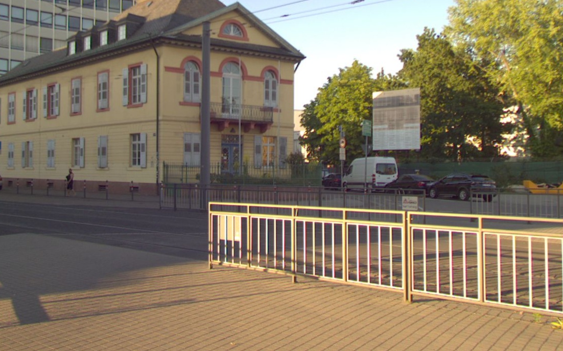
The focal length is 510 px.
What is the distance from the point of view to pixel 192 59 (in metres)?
29.6

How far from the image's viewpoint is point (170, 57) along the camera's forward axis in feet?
94.3

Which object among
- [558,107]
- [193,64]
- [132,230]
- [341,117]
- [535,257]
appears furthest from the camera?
[341,117]

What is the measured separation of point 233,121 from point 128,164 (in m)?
6.97

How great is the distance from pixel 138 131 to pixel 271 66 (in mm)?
9520

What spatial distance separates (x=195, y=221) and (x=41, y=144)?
91.6 feet

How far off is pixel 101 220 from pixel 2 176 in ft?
109

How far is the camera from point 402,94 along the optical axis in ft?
177

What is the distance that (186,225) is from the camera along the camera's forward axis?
1360cm

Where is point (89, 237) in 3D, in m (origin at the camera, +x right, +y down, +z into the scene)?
(-4.21, 1.33, 10.75)

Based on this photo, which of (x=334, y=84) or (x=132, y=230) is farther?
(x=334, y=84)

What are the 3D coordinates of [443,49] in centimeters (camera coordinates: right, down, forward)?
(1754, -1353, 5828)

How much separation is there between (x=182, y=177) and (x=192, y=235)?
54.5 ft

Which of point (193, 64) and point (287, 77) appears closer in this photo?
point (193, 64)

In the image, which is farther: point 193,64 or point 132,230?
point 193,64

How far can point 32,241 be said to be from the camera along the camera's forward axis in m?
9.62

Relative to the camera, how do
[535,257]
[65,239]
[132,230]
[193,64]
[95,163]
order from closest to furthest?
1. [535,257]
2. [65,239]
3. [132,230]
4. [193,64]
5. [95,163]

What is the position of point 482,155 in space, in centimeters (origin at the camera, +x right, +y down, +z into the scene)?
(2093, -209, 5703)

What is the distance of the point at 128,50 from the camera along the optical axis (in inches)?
1176

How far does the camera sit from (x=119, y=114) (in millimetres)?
31125

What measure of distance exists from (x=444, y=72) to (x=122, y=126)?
4217 centimetres

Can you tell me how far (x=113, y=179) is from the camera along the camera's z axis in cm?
3151

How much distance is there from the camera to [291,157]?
30.3 metres
